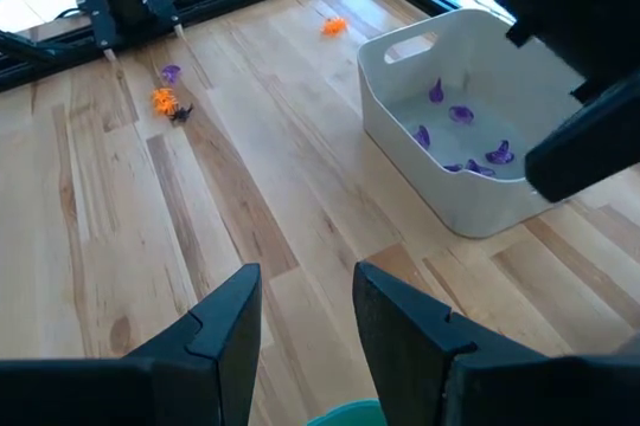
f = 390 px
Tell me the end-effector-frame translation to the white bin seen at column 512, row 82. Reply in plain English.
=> Estimate: 0.209 meters right, 0.045 meters up and 0.280 meters forward.
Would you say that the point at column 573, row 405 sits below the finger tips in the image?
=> Yes.
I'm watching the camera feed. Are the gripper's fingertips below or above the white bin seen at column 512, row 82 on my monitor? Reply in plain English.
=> The gripper's fingertips appear below the white bin seen at column 512, row 82 in the 2D image.
